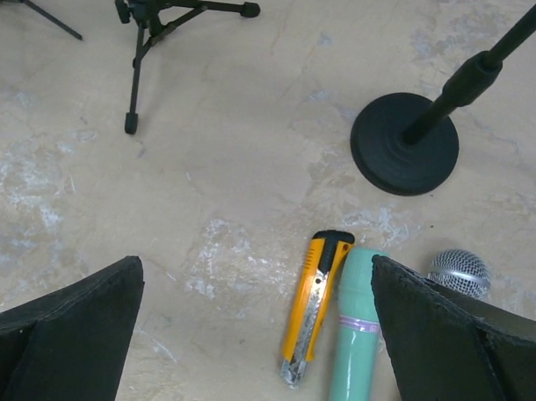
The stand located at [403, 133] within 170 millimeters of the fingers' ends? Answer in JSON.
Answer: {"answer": false}
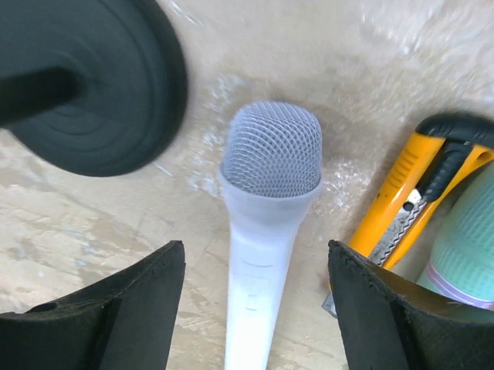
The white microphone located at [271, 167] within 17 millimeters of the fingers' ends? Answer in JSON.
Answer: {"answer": false}
